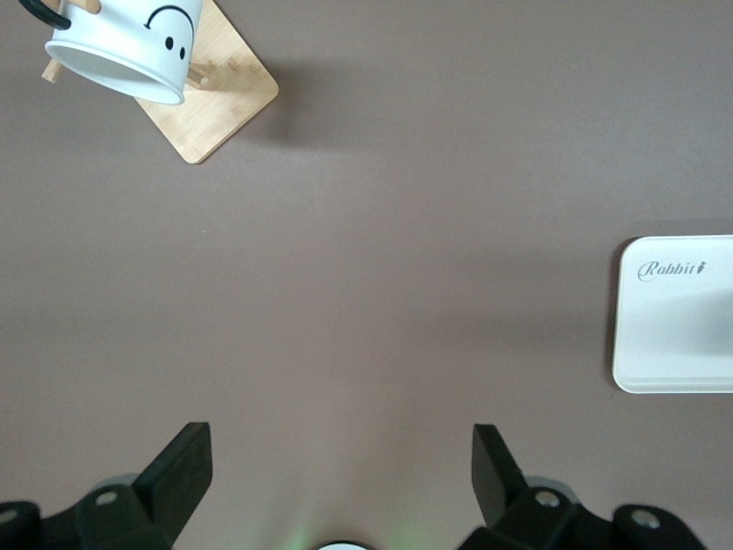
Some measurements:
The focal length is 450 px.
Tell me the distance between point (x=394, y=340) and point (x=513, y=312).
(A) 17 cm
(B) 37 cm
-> A
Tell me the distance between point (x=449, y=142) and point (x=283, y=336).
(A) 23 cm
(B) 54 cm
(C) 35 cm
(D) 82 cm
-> C
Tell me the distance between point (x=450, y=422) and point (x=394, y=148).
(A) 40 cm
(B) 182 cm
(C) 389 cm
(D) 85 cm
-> A
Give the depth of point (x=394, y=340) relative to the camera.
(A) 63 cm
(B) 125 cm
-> A
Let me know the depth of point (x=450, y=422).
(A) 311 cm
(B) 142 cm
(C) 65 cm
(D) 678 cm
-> C
